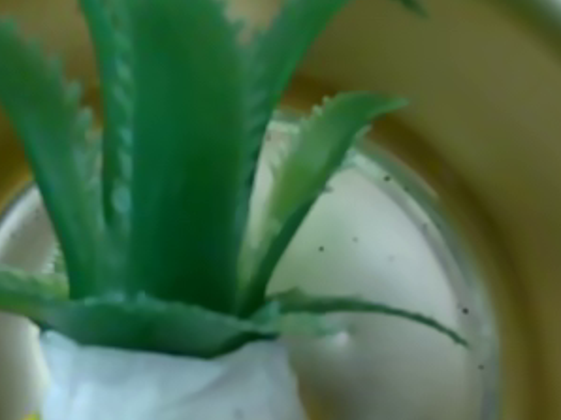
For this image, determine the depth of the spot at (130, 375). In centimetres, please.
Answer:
About 8.3cm.
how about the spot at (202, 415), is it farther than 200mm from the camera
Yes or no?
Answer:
No.
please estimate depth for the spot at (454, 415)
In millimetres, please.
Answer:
About 148mm.
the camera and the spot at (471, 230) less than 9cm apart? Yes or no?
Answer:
No.
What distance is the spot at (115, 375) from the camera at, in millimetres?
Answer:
About 83mm.
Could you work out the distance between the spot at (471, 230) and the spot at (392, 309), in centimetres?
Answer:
About 2.3cm.
